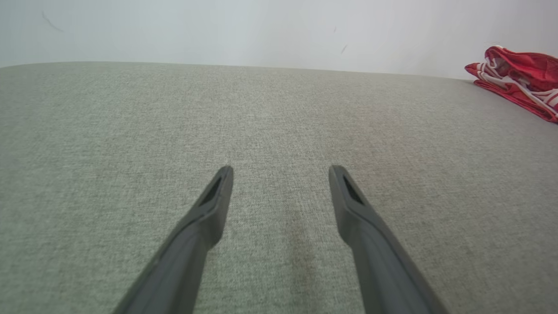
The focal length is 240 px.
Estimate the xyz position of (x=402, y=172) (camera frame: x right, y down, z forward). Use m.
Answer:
(0.089, 0.012, 0.173)

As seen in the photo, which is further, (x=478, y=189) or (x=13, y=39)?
(x=13, y=39)

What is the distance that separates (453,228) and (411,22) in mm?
514

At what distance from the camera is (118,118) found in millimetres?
187

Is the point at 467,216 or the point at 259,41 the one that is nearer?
the point at 467,216

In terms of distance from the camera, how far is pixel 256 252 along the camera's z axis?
4.70 inches

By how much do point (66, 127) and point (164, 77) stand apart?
11.2 centimetres

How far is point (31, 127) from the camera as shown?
170 millimetres

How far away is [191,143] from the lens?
0.562 ft

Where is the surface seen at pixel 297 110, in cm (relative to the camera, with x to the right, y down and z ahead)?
(1.7, -4.3, 22.2)

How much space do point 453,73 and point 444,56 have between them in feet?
0.21

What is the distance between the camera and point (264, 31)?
453 millimetres

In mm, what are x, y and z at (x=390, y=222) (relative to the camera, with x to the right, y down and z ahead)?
(65, 39, 141)

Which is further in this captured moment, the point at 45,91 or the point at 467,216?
the point at 45,91

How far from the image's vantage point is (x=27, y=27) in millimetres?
372

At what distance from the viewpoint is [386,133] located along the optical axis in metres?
0.21

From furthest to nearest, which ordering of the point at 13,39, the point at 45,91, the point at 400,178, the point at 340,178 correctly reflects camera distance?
the point at 13,39
the point at 45,91
the point at 400,178
the point at 340,178

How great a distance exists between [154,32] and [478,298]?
1.748 ft

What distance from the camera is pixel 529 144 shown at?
0.771 ft

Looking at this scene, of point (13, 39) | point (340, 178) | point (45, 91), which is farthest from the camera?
point (13, 39)

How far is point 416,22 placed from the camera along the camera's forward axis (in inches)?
19.61

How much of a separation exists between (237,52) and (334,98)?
11.58 inches

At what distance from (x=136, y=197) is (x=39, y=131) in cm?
11.1
